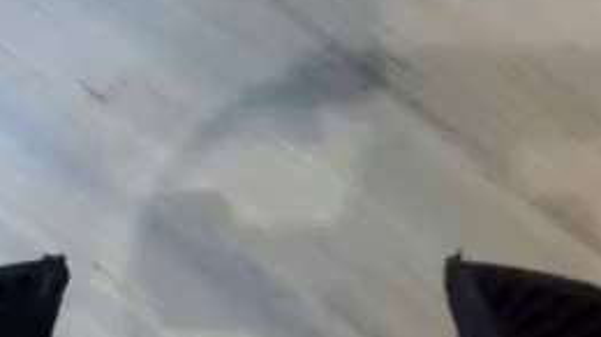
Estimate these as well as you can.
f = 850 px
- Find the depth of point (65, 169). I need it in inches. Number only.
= 14.4
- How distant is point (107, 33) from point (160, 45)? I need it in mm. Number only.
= 23
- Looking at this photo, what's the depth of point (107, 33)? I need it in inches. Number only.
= 14.1
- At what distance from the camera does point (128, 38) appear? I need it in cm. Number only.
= 35.8
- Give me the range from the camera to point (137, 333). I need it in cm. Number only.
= 37.6
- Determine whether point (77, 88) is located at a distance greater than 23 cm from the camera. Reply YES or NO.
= YES
